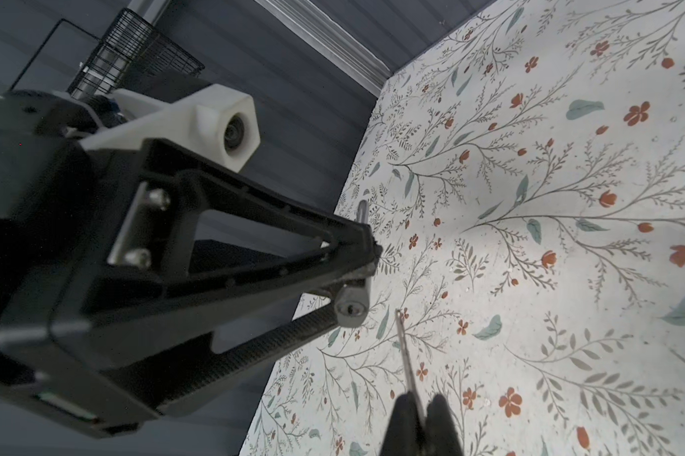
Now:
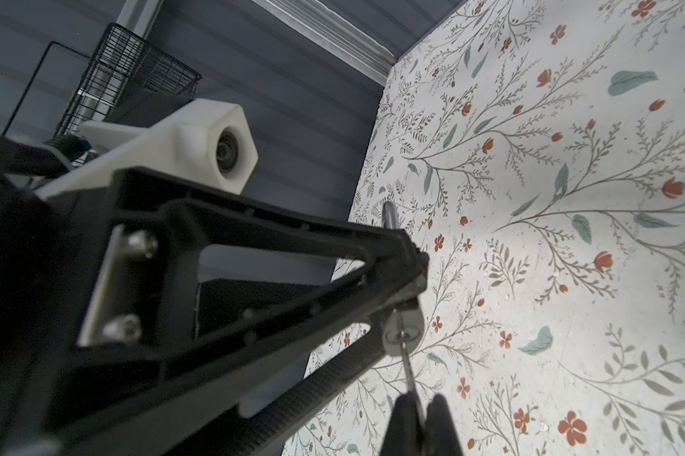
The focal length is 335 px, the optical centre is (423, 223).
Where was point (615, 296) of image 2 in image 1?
[555, 288]
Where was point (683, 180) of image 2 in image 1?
[616, 193]
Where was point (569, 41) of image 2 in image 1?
[539, 71]
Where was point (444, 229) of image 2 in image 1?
[419, 229]
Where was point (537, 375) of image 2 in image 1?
[486, 357]
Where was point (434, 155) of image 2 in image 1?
[417, 162]
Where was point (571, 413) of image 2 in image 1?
[511, 389]
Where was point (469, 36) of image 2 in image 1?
[458, 59]
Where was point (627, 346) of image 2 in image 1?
[560, 330]
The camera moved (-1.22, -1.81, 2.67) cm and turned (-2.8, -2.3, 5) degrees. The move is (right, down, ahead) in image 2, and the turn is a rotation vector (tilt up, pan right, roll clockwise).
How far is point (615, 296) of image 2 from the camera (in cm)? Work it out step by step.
Match in image 1: (555, 288)
Lens distortion: small
With the camera's turn undone = (555, 288) rotated by (2.8, 2.3, -5) degrees = (574, 260)
Parallax in x = 574 - 615 = -41 px
Pixels from centre = 574 - 423 = 151 px
Depth = (focal length · move right - pixels from centre · move ahead) / parallax = (335 · (-1.22) - 151 · 2.67) / (-41) = (-408.7 - 403.17) / (-41) = -811.87 / (-41) = 19.8 cm
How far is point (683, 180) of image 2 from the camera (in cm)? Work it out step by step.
Match in image 1: (616, 193)
Lens distortion: small
With the camera's turn undone = (616, 193) rotated by (2.8, 2.3, -5) degrees = (632, 158)
Parallax in x = 632 - 683 = -51 px
Pixels from centre = 632 - 423 = 209 px
Depth = (focal length · move right - pixels from centre · move ahead) / parallax = (335 · (-1.22) - 209 · 2.67) / (-51) = (-408.7 - 558.03) / (-51) = -966.73 / (-51) = 19.0 cm
